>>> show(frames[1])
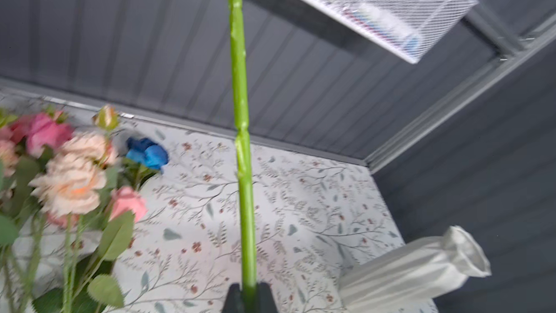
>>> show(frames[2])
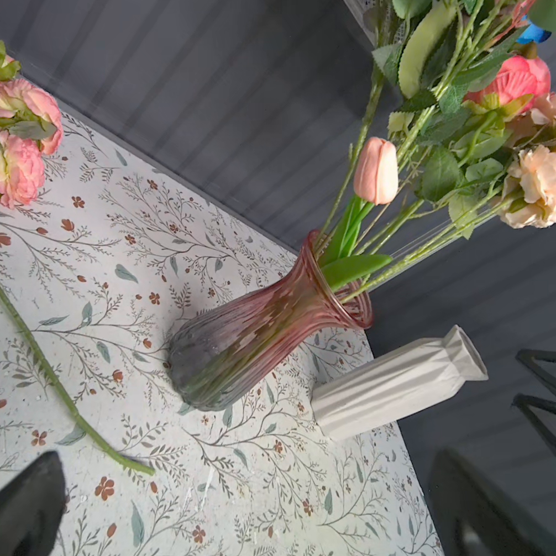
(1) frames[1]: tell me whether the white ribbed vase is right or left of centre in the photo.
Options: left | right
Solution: right
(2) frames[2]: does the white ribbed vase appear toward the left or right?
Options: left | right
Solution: right
